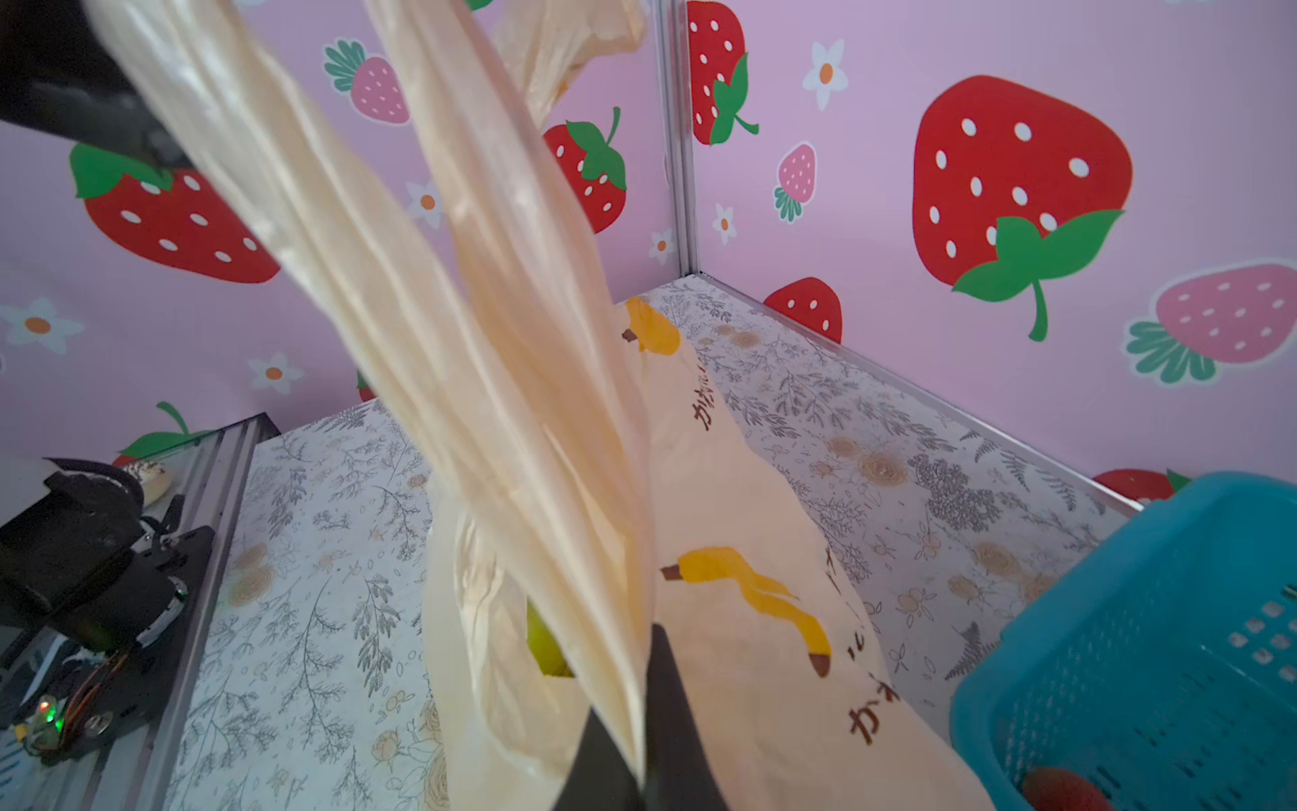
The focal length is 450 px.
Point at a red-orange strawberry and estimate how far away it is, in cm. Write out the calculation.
Location: (1020, 164)
Edge pixels: (917, 136), (1099, 250)
Apparent size = sqrt((1099 - 917)^2 + (250 - 136)^2) = 215 px
Actual size ≈ 18.1 cm
Distance = focal length * actual size / apparent size = 450 * 18.1 / 215 = 37.9 cm
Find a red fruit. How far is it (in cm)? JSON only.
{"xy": [164, 215], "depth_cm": 52.3}
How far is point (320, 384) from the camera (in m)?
0.681
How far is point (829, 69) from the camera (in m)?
0.506
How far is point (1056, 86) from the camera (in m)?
0.349
